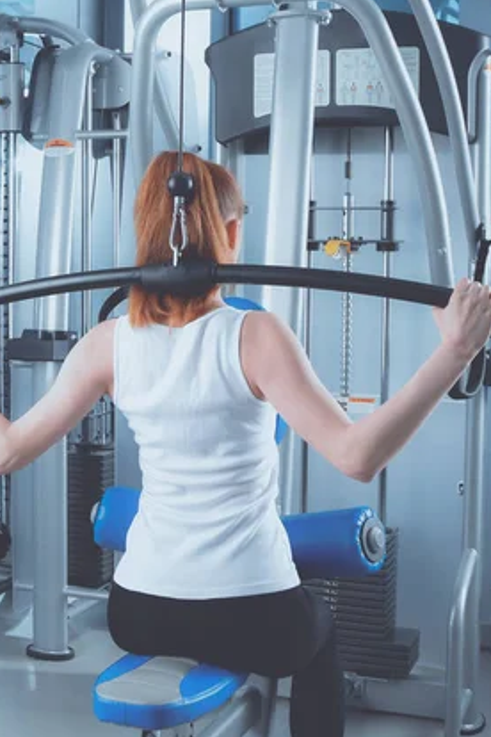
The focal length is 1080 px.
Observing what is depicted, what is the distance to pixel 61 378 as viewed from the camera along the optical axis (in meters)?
1.69

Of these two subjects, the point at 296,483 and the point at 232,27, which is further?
the point at 232,27

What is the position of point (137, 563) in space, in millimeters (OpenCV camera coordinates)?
(-169, 305, 1713)

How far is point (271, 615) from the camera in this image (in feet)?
5.55

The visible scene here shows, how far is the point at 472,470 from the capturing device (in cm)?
282

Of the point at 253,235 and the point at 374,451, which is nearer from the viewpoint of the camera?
the point at 374,451

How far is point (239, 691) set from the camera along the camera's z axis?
77.3 inches

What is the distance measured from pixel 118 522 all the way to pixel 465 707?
118 centimetres

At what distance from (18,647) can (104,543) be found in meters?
1.40

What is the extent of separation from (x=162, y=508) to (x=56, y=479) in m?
1.61

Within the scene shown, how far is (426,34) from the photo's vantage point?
7.02 feet

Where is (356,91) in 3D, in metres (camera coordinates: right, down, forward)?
(0.30, -0.74, 2.85)

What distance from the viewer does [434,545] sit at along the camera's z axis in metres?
3.03

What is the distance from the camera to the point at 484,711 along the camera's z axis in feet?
9.55

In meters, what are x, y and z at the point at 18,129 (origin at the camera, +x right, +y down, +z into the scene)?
(-0.73, -0.77, 3.42)

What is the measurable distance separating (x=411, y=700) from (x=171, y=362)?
162cm

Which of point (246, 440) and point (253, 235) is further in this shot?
point (253, 235)

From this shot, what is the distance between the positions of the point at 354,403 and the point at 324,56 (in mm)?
949

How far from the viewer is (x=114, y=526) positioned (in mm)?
2089

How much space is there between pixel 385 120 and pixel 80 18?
437 cm

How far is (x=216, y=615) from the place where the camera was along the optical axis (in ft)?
5.47

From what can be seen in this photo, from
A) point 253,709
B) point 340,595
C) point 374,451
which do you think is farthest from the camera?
point 340,595

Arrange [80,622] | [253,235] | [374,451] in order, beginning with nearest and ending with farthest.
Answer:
[374,451], [80,622], [253,235]
